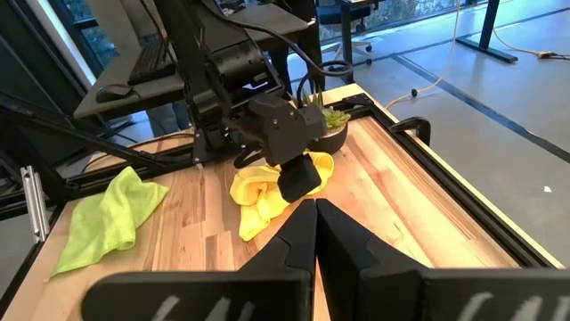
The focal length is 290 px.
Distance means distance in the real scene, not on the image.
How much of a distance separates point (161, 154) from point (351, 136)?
44.9 centimetres

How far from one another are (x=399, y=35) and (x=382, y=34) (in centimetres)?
22.0

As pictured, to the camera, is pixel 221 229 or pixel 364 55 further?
pixel 364 55

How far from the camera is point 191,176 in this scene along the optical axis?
635 mm

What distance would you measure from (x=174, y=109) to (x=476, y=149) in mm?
1843

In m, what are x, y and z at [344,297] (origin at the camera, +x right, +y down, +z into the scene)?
(0.013, 0.033, 0.069)

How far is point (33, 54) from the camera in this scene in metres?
2.406

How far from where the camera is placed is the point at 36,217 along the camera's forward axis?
563mm

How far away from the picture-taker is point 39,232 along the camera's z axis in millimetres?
558

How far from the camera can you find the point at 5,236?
581 millimetres

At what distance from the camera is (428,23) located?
12.709ft

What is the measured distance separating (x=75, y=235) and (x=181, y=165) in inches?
9.32

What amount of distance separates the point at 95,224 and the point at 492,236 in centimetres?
65.5

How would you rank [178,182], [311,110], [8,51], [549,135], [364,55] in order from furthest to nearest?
[364,55]
[8,51]
[549,135]
[178,182]
[311,110]

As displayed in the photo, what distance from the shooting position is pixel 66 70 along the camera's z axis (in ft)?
8.871

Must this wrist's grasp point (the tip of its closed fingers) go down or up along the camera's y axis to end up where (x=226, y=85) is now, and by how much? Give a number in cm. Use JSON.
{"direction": "up", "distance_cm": 11.5}

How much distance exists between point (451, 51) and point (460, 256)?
3.405m

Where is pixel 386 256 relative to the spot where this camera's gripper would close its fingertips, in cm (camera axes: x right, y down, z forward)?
(1.1, 0.2, -4.6)

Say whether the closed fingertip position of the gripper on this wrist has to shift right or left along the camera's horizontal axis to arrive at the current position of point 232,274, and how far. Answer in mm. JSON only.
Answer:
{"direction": "left", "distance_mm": 18}

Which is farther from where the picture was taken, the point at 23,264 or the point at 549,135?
the point at 549,135

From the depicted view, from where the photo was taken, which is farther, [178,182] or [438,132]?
[438,132]

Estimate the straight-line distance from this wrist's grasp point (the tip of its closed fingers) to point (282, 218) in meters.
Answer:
0.398

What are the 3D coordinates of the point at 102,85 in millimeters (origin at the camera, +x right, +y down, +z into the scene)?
(-645, -263, 985)

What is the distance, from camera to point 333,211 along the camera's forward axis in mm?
91

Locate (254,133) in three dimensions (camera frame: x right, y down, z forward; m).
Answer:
(-0.043, -0.034, 0.352)

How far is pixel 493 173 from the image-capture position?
5.513 feet

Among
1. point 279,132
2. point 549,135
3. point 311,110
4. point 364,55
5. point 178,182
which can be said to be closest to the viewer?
point 279,132
